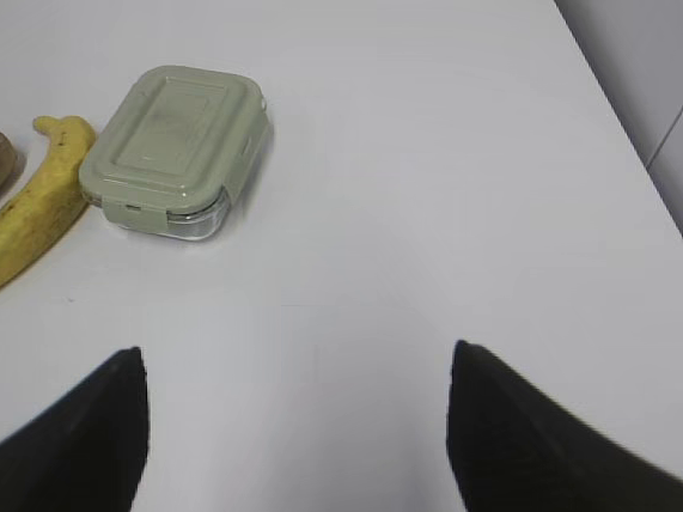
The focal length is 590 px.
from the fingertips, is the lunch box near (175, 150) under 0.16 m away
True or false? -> false
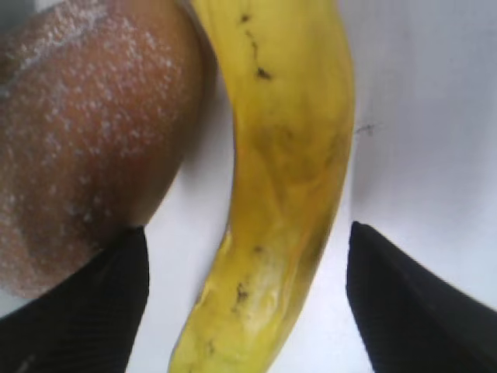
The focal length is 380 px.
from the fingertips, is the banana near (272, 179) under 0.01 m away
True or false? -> false
